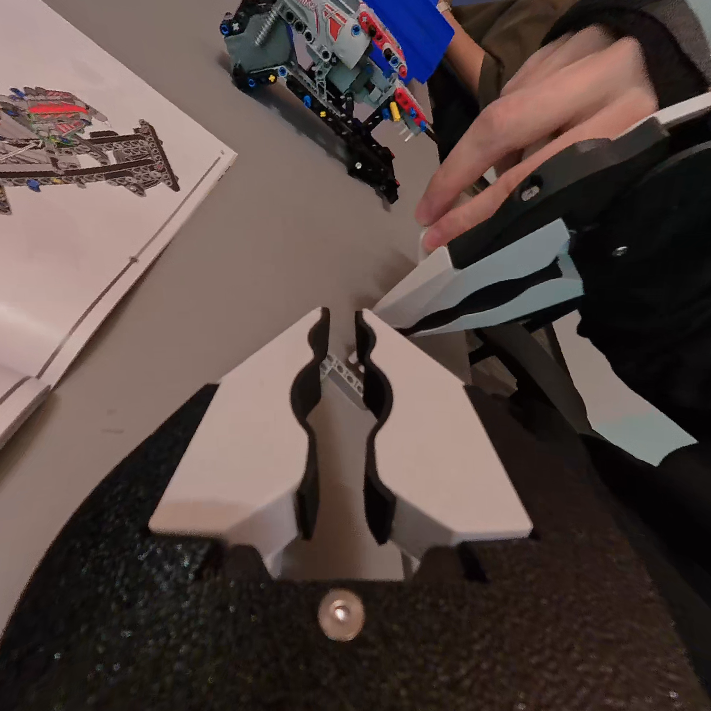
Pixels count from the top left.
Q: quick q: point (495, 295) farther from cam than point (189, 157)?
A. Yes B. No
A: B
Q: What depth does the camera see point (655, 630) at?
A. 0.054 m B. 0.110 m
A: A
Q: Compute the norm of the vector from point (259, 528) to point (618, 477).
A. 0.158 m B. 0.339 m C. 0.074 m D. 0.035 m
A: B
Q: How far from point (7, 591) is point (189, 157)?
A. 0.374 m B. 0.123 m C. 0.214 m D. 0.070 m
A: C
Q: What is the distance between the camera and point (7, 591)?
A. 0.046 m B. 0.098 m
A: B
